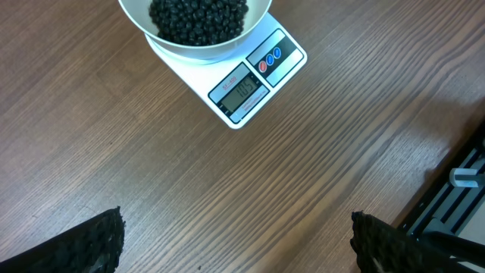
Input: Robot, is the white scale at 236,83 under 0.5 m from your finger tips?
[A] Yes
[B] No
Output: A
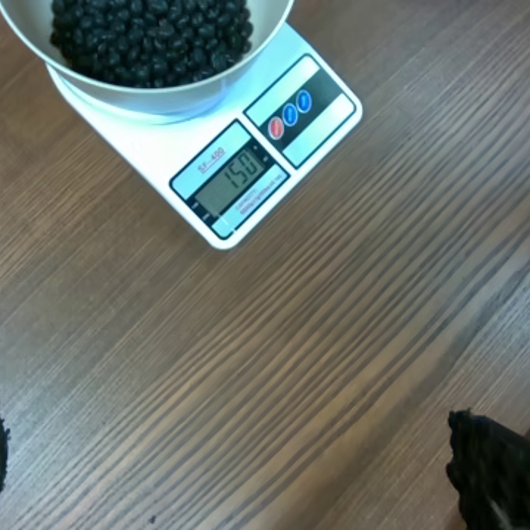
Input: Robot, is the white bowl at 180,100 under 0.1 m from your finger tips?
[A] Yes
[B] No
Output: B
